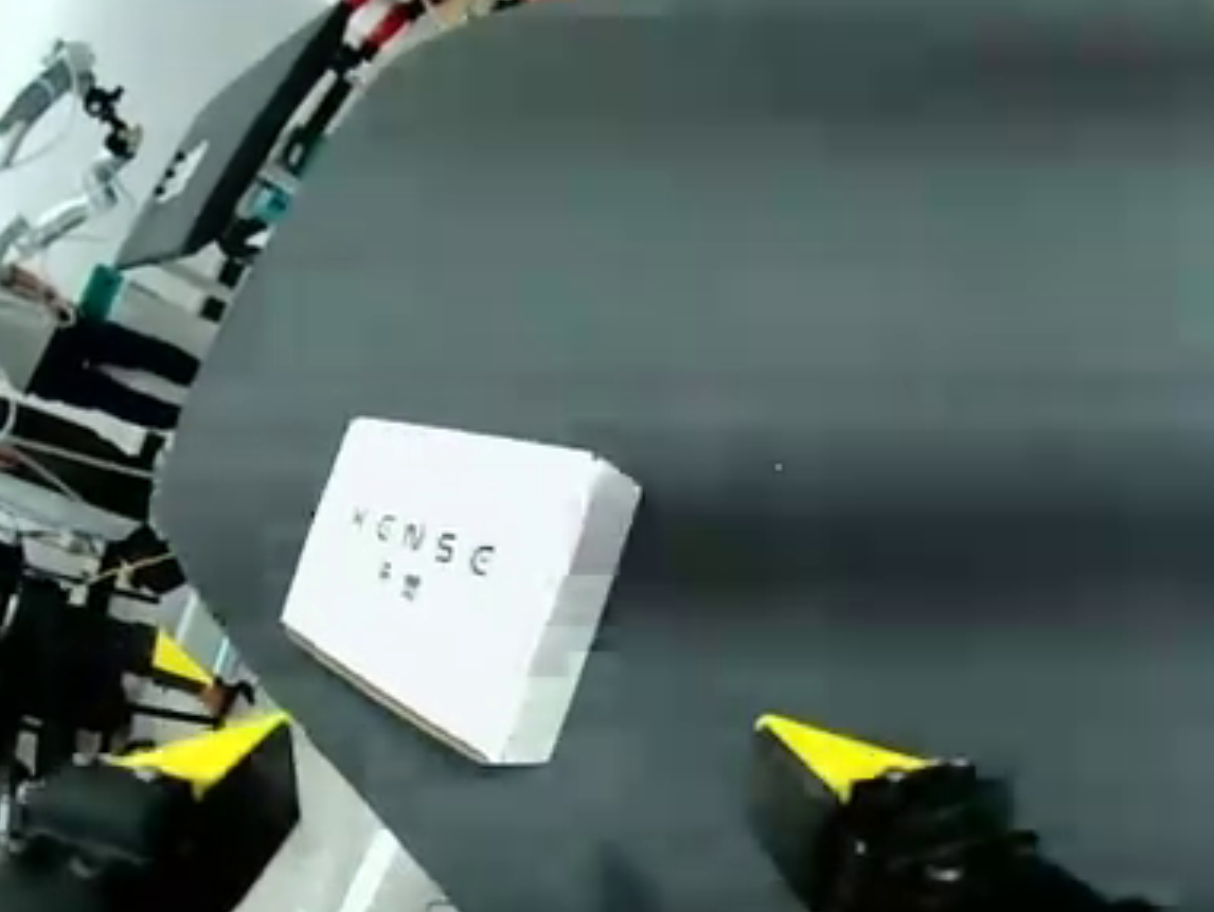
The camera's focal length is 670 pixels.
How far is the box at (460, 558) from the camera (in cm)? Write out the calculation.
Actual span ≈ 15.2 cm
Endpoints: (404, 716), (505, 435)
Span in the image = √((505 - 404)² + (716 - 435)²) = 299 px
Depth = focal length · actual span / span in the image = 670 · 15.2 / 299 = 34.1 cm
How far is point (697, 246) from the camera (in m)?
0.35
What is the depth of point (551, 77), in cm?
51.0
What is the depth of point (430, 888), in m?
1.14
